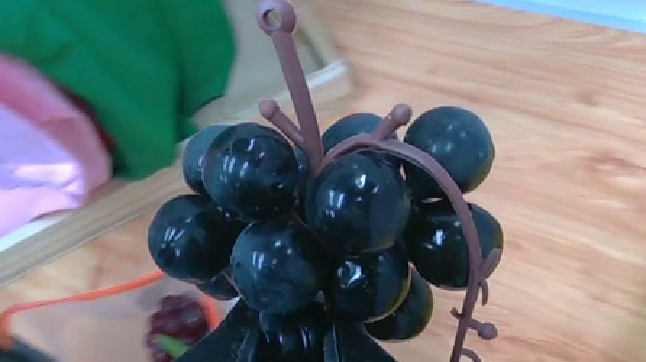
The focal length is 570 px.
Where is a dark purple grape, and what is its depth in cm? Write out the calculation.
Pixel: (358, 203)
Edge pixels: (306, 204), (409, 204)
Size in the image = 409 − 306 = 103 px
True size ≈ 2.0 cm
Distance from the camera = focal length × true size / size in the image = 570 × 2.0 / 103 = 11.1 cm
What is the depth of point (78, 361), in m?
0.53
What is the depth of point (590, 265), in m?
0.47
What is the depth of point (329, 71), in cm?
53.2
